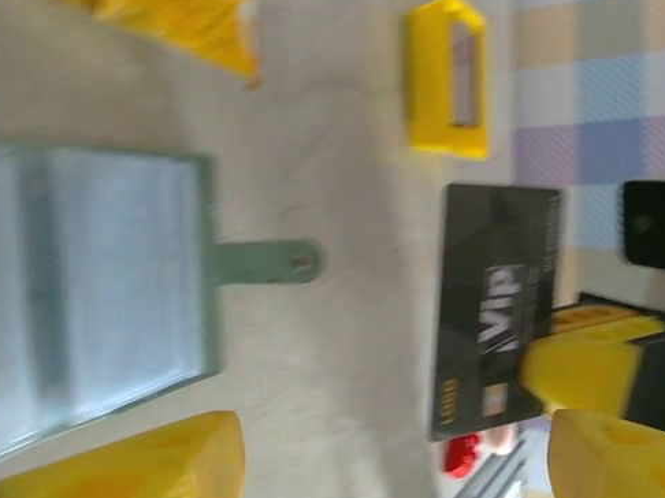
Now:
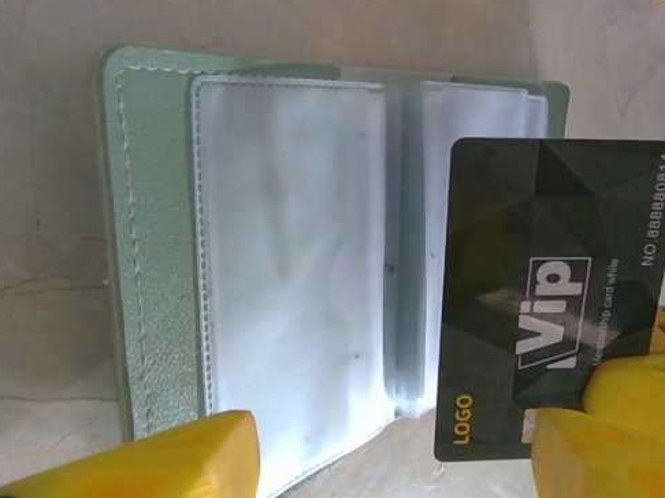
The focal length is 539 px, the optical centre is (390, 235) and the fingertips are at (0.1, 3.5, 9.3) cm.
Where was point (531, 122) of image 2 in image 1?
[177, 183]
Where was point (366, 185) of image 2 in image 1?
out of view
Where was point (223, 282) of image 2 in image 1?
out of view
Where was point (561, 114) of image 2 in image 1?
[209, 176]
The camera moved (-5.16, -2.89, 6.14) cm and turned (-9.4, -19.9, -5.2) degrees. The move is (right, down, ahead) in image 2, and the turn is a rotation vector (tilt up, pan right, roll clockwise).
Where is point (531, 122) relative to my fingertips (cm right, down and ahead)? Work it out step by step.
Same point in image 1: (177, 183)
Lens distortion: small
Corrected for the turn = (177, 183) rotated by (9.4, 19.9, 5.2) degrees = (380, 87)
Shift in x = 380 − 531 = -151 px
Pixels from centre = 380 − 390 = -10 px
Depth = (focal length × move right − pixels from centre × move ahead) ÷ shift = (539 × (-5.16) − (-10) × 6.14) ÷ (-151) = (-2781.24 − (-61.4)) ÷ (-151) = -2719.84 ÷ (-151) = 18.0 cm
Right of the camera = (x − centre x) × depth ÷ focal length = (531 − 390) × 18.0 ÷ 539 = 4.7 cm
Down from the camera = (y − centre y) × depth ÷ focal length = (122 − 235) × 18.0 ÷ 539 = -3.8 cm
Offset = (right, down, depth) − fingertips = (4.7, -3.8, 18.0) − (0.1, 3.5, 9.3) = (4.6, -7.3, 8.7) cm
Would closing now pinch that exact spot? no
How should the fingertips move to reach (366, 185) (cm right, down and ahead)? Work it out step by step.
Same point in image 1: out of view, so can't triangulate
Depth by eye ≈ 13.5 cm
Right of the camera = (x − centre x) × depth ÷ focal length = (366 − 390) × 13.5 ÷ 539 = -0.6 cm
Down from the camera = (y − centre y) × depth ÷ focal length = (185 − 235) × 13.5 ÷ 539 = -1.3 cm
Offset = (right, down, depth) − fingertips = (-0.6, -1.3, 13.5) − (0.1, 3.5, 9.3) = (-0.7, -4.8, 4.2) cm
Would closing now pinch that exact spot? no
